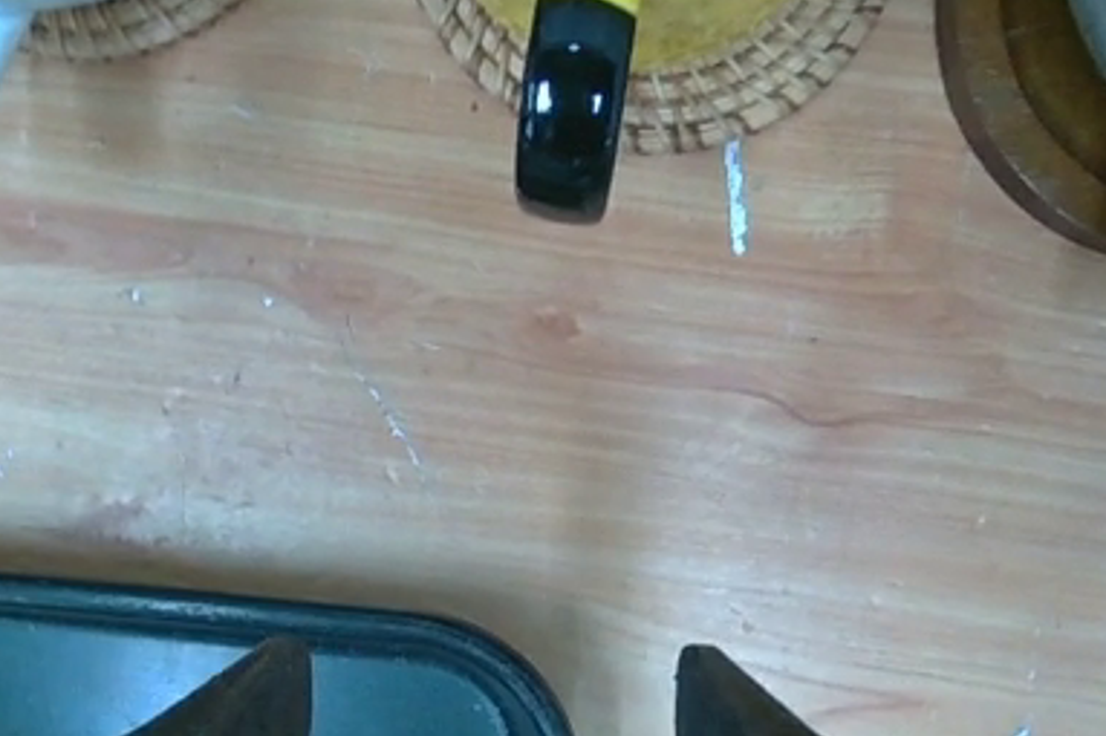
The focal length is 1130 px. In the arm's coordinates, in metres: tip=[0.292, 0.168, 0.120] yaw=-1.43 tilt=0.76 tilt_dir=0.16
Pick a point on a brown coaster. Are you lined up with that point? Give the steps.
Brown coaster: pixel (703, 102)
Spot straight below the gripper: (516, 564)
Error right in the picture ≈ 0.039 m
Error up in the picture ≈ 0.099 m
Picture right, in the arm's axes = (cos(yaw), sin(yaw)) = (cos(-1.43), sin(-1.43)) = (0.140, -0.990)
Picture up, in the arm's axes = (-sin(yaw), cos(yaw)) = (0.990, 0.140)
Move = error right * picture right + error up * picture up = 0.039 * (0.140, -0.990) + 0.099 * (0.990, 0.140) = (0.103, -0.025) m
New position = tip + move = (0.292, 0.168) + (0.103, -0.025) = (0.395, 0.143) m
Distance to move = sqrt(0.103^2 + (-0.025)^2) = 0.106 m
Lined up (within 0.02 m)? 0.106 >= 0.02, so no
